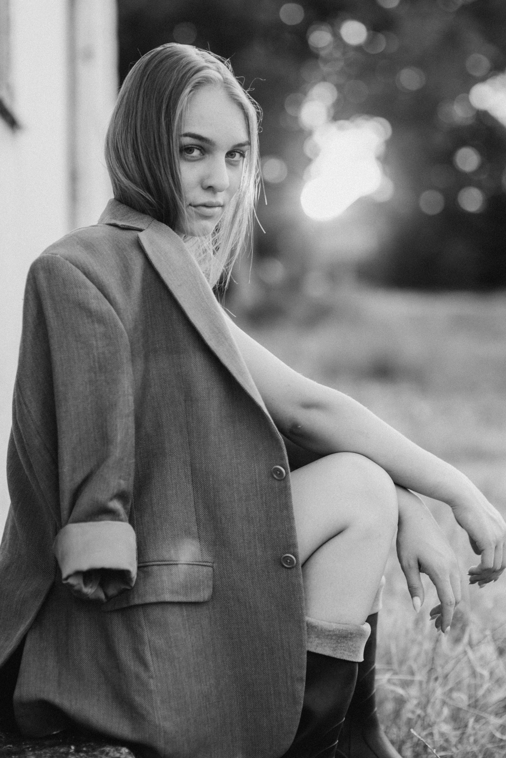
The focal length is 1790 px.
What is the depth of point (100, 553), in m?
2.12
